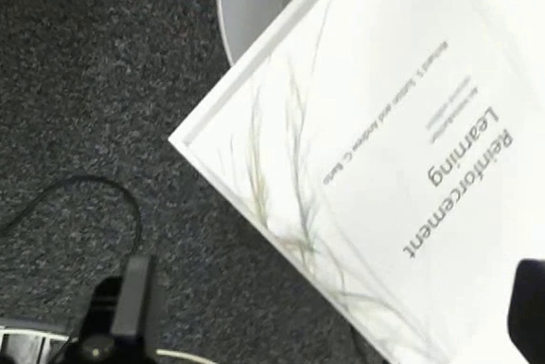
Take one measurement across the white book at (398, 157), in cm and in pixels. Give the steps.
True size ~ 18.2 cm
Edge pixels: (293, 264), (504, 51)
Size in pixels = sqrt((504 - 293)**2 + (264 - 51)**2) = 300 px
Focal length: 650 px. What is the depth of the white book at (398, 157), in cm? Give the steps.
Depth = focal length * true size / size in pixels = 650 * 18.2 / 300 = 39.4 cm
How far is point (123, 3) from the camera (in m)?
1.053
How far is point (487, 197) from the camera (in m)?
0.406
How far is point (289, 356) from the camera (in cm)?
130.1
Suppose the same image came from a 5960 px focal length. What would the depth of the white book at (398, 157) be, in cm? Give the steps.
Depth = focal length * true size / size in pixels = 5960 * 18.2 / 300 = 361.6 cm
